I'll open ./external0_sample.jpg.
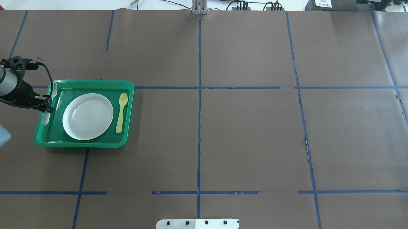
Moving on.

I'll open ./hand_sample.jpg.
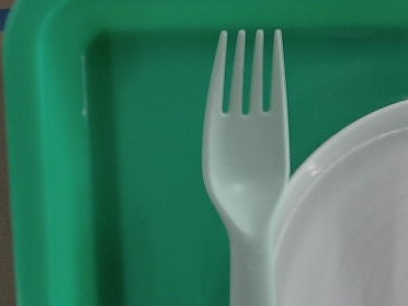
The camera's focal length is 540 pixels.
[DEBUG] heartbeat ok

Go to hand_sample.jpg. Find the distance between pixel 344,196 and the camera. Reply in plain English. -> Depth: 21.9 centimeters.
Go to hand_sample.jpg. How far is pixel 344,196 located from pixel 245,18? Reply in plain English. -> Around 8.3 centimeters.
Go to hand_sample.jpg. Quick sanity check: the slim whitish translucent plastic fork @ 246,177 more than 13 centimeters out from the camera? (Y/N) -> Y
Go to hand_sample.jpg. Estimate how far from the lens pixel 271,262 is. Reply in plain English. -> It's about 15.0 centimeters away.
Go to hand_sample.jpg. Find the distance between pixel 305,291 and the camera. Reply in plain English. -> I'd estimate 22.3 centimeters.
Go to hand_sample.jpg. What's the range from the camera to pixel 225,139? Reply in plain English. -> Its depth is about 17.7 centimeters.
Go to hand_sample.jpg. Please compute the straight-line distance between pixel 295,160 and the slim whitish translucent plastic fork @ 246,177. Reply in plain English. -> It comes to 6.3 centimeters.
